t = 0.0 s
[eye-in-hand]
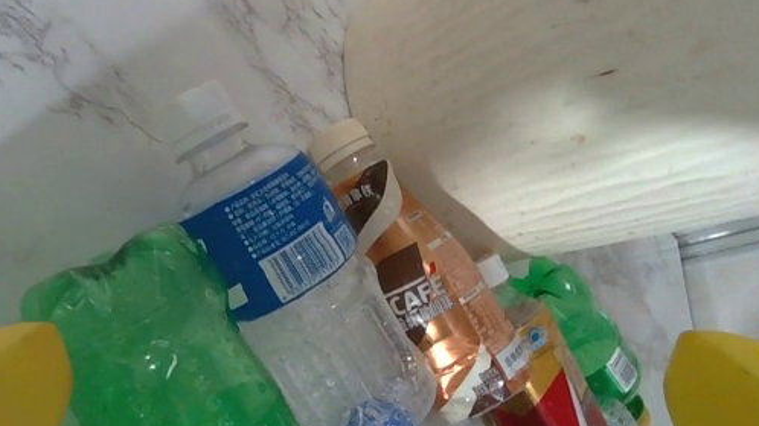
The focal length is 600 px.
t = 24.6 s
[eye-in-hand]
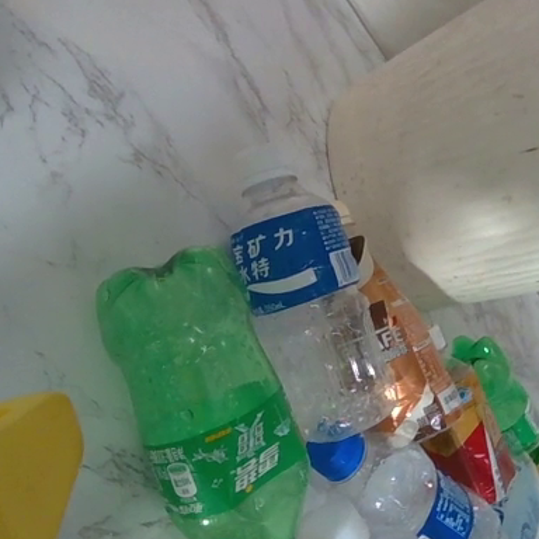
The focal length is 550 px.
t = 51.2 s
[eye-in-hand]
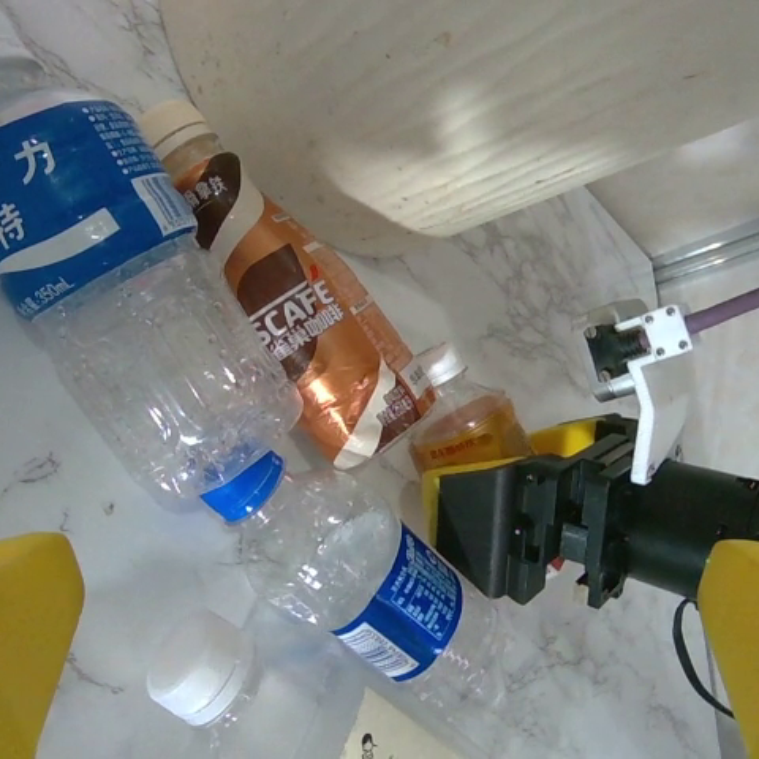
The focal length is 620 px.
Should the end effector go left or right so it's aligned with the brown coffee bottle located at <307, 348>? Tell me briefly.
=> Left, as far as I can tell.
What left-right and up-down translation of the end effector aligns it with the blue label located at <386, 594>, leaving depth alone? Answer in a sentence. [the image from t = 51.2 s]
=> Move 0.2cm left and 11.2cm down to align with the blue label located at <386, 594>.
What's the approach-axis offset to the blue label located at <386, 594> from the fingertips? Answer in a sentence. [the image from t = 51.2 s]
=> It's 9.3cm.
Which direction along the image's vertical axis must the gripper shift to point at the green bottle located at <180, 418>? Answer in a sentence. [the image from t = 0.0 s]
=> It's down.
